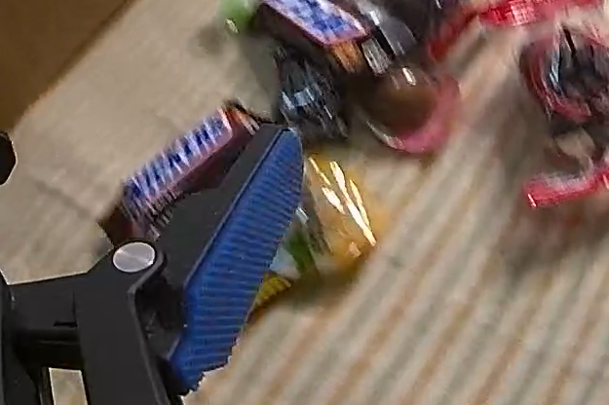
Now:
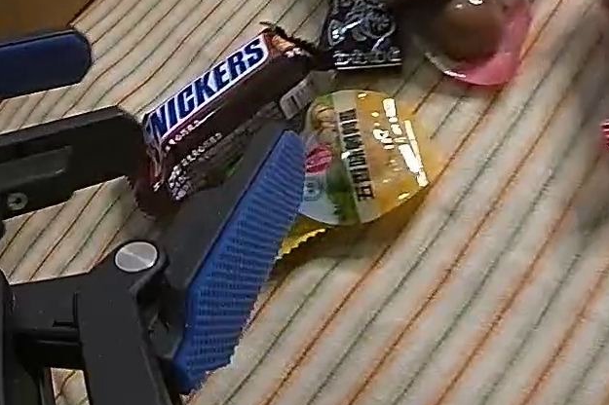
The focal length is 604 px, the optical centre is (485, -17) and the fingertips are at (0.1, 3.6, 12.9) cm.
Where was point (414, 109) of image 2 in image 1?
[360, 173]
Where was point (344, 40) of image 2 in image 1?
[295, 113]
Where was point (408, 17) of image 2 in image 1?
[351, 93]
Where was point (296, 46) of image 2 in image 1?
[253, 119]
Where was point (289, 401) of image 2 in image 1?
out of view
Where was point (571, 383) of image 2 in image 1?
[509, 403]
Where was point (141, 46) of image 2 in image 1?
[114, 117]
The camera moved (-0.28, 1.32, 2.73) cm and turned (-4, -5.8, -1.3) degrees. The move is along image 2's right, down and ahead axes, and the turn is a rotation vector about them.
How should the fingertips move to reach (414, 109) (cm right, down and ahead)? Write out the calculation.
In image 1: (360, 173)
Lens distortion: too large to triangulate
Depth ≈ 18.8 cm
Right of the camera = (x - centre x) · depth / focal length = (414 - 485) · 18.8 / 604 = -2.2 cm
Down from the camera = (y - centre y) · depth / focal length = (109 - (-17)) · 18.8 / 604 = 3.9 cm
From the fingertips = (right, down, depth) - fingertips = (-2.2, 3.9, 18.8) - (0.1, 3.6, 12.9) = (-2.3, 0.3, 5.9) cm
Is that point where the fingertips would close? no
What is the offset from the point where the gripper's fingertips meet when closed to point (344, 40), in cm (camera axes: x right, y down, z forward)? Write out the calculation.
In image 1: (295, 113)
Lens distortion: too large to triangulate
Depth ≈ 19.7 cm
Right of the camera = (x - centre x) · depth / focal length = (344 - 485) · 19.7 / 604 = -4.6 cm
Down from the camera = (y - centre y) · depth / focal length = (40 - (-17)) · 19.7 / 604 = 1.9 cm
From the fingertips = (right, down, depth) - fingertips = (-4.6, 1.9, 19.7) - (0.1, 3.6, 12.9) = (-4.7, -1.7, 6.8) cm
Is that point where the fingertips would close? no
